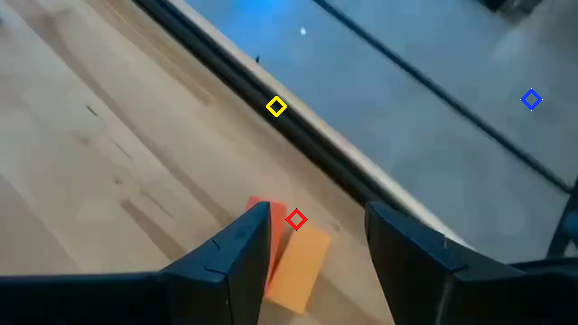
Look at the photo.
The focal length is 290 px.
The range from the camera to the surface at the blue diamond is 175.2 cm.
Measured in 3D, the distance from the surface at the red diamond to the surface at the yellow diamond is 10.7 cm.
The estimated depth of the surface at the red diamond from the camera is 24.6 cm.
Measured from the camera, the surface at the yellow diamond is 27.6 cm away.
